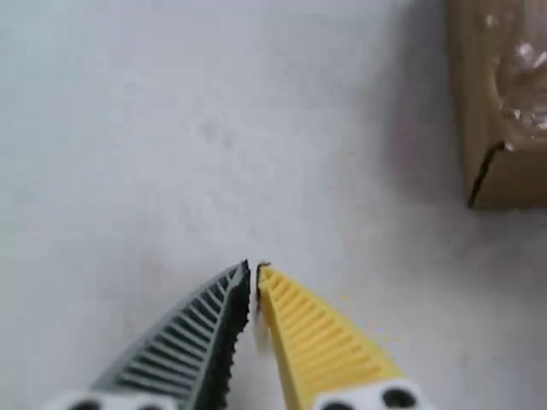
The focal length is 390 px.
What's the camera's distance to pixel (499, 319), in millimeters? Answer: Roughly 147 millimeters
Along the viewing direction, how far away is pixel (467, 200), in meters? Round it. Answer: Roughly 0.16 meters
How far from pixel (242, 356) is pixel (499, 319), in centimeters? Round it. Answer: Roughly 10 centimeters
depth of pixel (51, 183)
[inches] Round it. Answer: Roughly 10 inches
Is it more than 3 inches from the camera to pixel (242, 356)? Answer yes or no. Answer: Yes
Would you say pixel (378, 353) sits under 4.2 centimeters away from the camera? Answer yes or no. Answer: No
